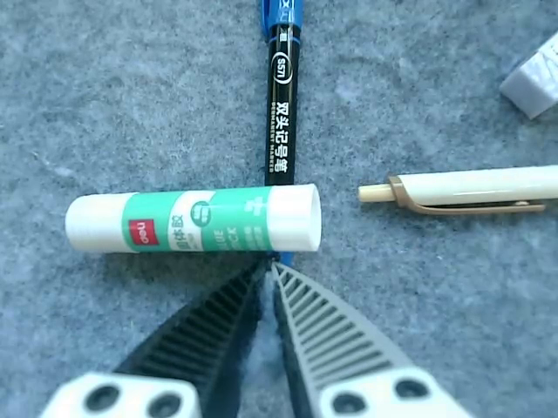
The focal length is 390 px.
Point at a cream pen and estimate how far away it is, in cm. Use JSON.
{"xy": [471, 189], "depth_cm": 12.6}
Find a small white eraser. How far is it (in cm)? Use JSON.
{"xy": [534, 83], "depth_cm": 12.7}
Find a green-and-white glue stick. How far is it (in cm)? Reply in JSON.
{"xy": [193, 221], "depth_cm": 11.8}
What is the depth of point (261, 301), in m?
0.123
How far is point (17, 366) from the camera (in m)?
0.144
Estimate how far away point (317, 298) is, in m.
0.111
